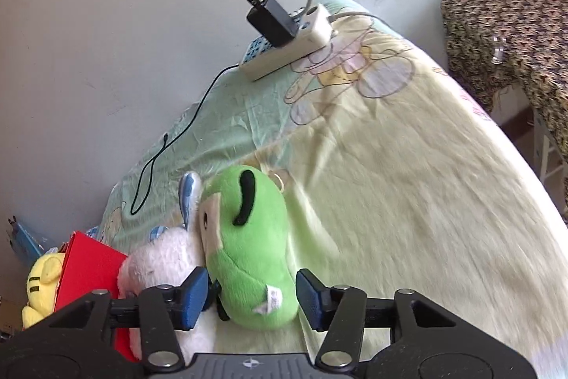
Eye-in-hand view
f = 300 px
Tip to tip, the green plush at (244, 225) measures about 0.12 m.
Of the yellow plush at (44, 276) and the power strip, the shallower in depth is the yellow plush.
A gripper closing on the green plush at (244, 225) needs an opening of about 0.06 m.
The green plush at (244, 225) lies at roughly 0.20 m from the camera.
